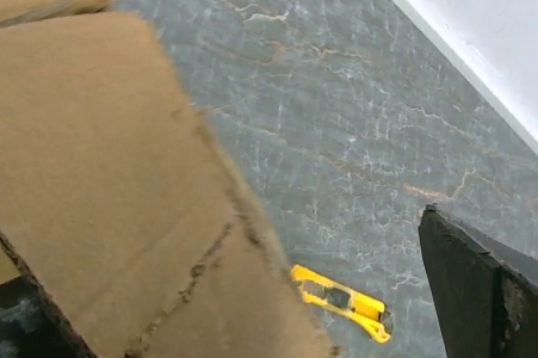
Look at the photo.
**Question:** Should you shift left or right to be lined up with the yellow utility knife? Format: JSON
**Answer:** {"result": "right"}

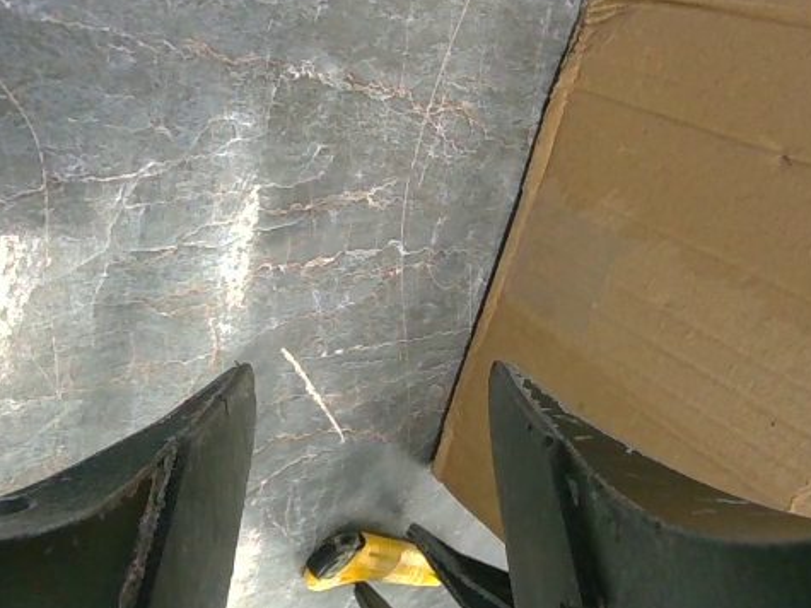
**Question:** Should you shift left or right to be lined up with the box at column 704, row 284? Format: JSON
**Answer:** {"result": "right"}

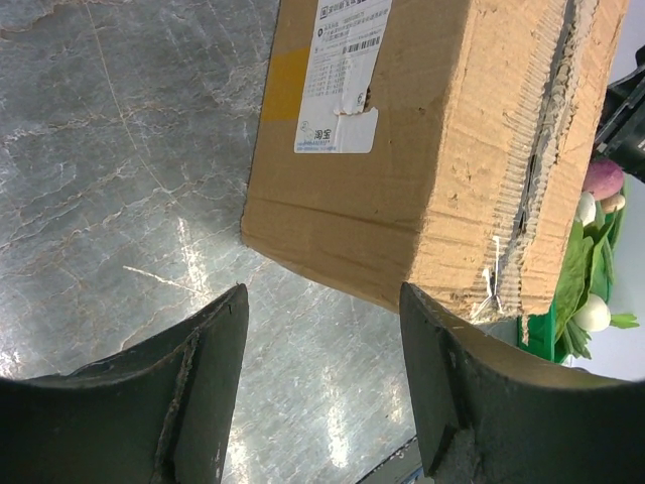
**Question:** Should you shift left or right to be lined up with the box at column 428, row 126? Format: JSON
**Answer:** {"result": "right"}

